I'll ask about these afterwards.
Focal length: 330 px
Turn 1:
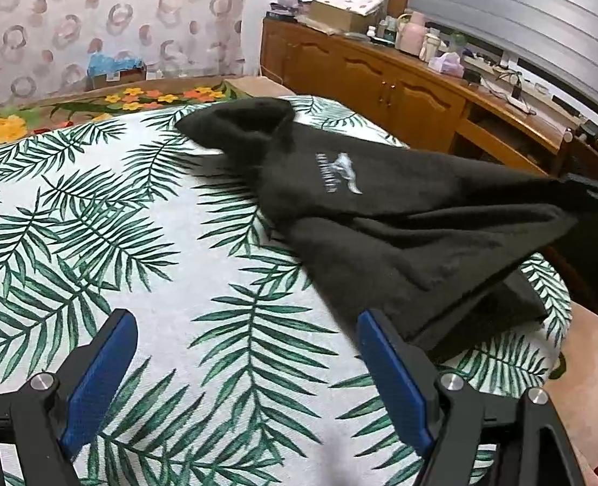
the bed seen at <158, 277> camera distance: 19.0 centimetres.
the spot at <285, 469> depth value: 12.6 centimetres.
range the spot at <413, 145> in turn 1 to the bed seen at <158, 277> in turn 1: 145.6 centimetres.
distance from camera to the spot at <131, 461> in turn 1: 11.0 centimetres.
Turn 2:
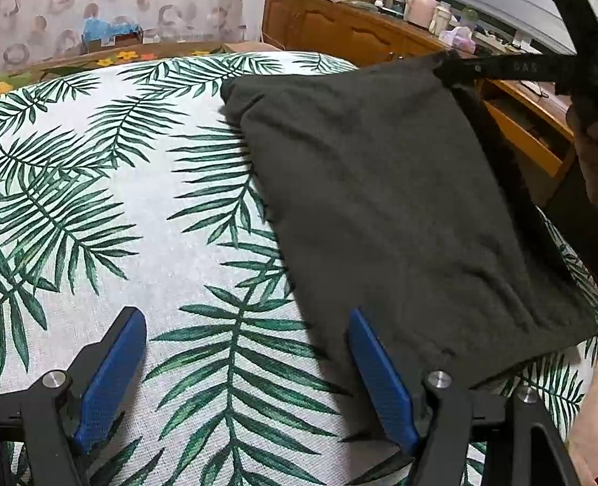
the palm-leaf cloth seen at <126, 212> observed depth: 15.5 centimetres.
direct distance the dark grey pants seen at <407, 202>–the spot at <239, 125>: 13.1 centimetres.
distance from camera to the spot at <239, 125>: 22.9 centimetres.
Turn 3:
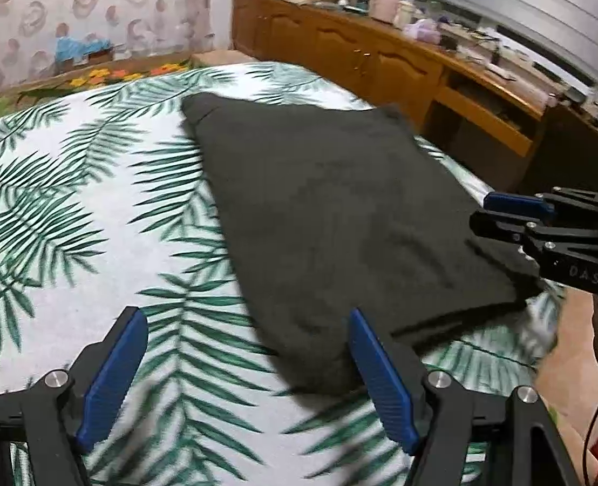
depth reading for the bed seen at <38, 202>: 17.6 centimetres.
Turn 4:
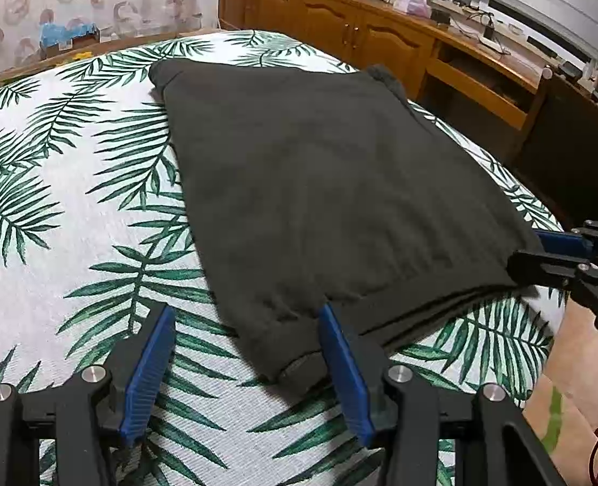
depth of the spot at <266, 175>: 16.9 centimetres.
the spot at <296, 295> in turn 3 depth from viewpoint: 16.1 centimetres.
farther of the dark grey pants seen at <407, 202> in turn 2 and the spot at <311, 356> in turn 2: The dark grey pants seen at <407, 202> in turn 2.
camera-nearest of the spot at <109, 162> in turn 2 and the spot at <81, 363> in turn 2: The spot at <81, 363> in turn 2.
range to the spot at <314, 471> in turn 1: 12.7 centimetres.
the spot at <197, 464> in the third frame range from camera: 10.6 centimetres.
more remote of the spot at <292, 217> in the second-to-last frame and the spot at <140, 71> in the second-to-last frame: The spot at <140, 71> in the second-to-last frame.
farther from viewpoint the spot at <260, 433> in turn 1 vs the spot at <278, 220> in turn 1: The spot at <278, 220> in turn 1.
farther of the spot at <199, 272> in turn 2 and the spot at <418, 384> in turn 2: The spot at <199, 272> in turn 2.
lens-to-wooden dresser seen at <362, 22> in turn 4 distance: 119.9 centimetres.
